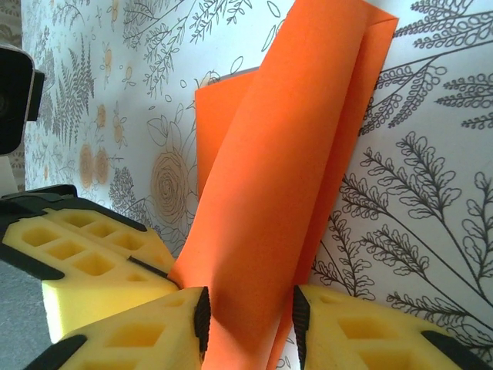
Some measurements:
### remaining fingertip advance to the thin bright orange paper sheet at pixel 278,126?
0.7 cm

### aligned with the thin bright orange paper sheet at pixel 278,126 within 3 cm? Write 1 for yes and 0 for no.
0

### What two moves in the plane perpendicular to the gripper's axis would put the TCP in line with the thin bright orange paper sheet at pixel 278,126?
right 0.7 cm and up 5.2 cm

